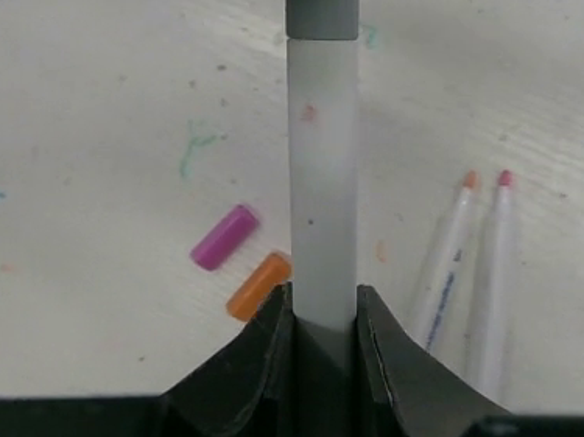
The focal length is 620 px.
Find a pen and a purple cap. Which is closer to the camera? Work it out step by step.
Pen: pixel (497, 248), depth ≈ 23.6 cm
Purple cap: pixel (237, 224), depth ≈ 26.1 cm
Compare the depths: 23.6 < 26.1
Closer to the camera: pen
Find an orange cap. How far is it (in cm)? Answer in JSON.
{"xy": [273, 271], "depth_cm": 25.4}
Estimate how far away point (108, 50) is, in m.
0.290
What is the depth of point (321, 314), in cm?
11.4
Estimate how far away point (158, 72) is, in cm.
28.3
